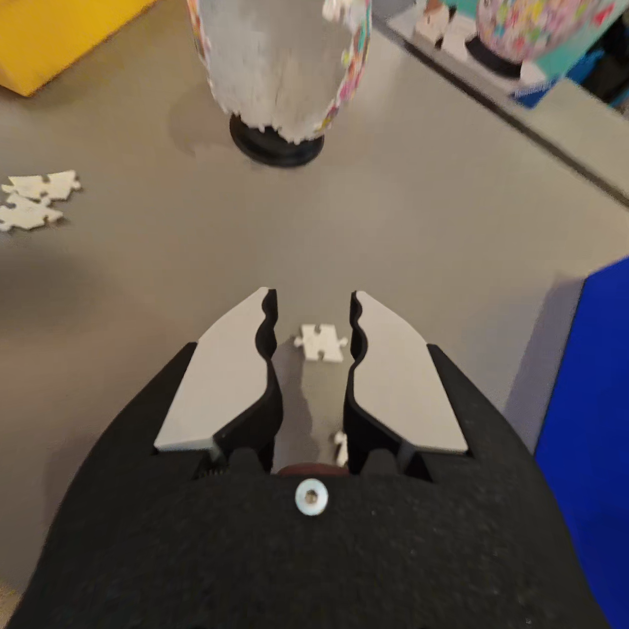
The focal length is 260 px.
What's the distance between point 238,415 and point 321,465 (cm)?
13.2 cm

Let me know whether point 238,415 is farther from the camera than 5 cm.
yes

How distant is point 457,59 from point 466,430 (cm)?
49.4 cm

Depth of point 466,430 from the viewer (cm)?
6.5 cm

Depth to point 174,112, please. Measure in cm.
24.6 cm

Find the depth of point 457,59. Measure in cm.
35.3 cm

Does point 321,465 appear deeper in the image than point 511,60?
no

